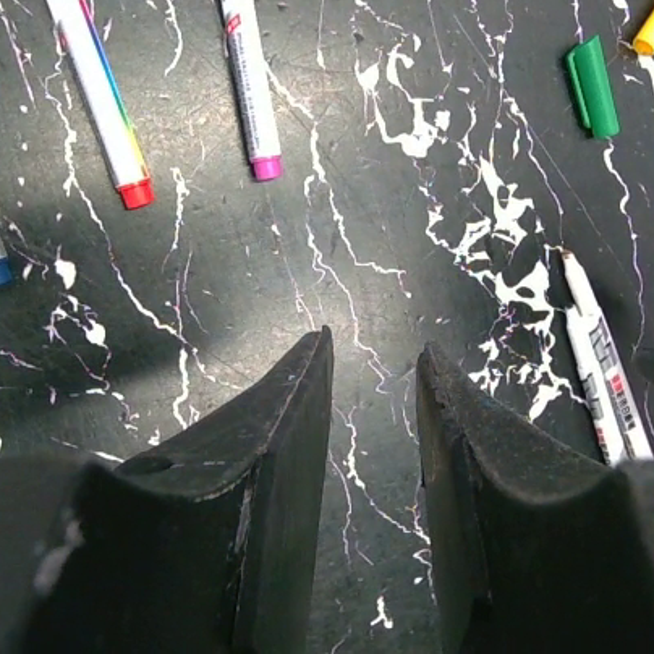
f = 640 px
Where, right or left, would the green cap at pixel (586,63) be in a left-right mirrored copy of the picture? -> left
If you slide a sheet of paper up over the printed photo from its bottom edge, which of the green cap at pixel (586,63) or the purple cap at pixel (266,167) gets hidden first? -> the purple cap
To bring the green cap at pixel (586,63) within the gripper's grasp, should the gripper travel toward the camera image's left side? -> no
